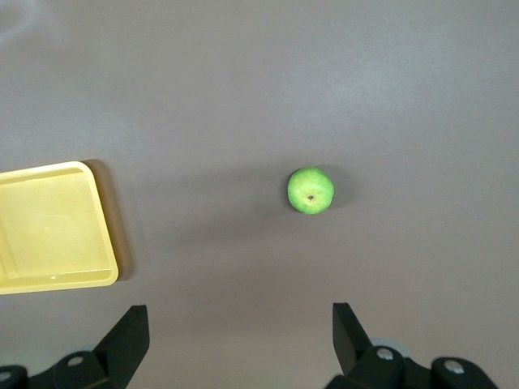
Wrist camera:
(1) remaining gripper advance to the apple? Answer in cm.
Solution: about 34.4 cm
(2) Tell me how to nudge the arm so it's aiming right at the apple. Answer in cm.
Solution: 9.3 cm to the right and 3.2 cm up
